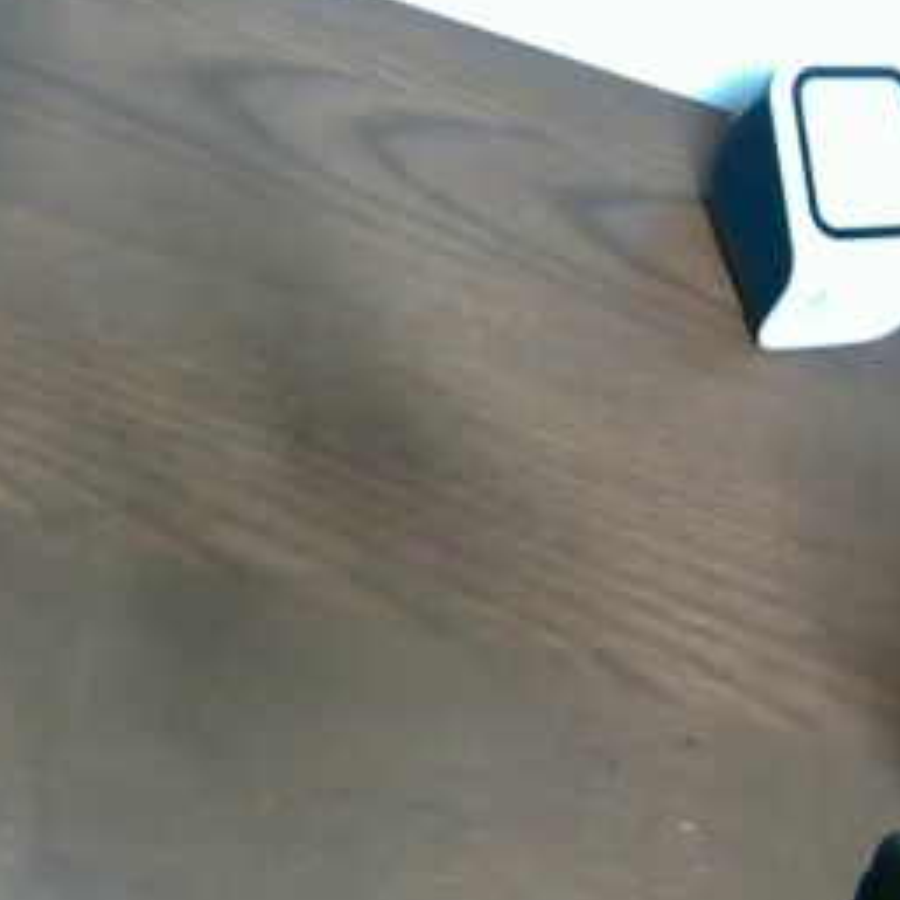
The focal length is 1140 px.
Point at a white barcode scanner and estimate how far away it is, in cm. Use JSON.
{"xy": [828, 211], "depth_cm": 52.6}
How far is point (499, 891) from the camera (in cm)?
44.0
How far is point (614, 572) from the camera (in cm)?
50.5
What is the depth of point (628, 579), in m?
0.505
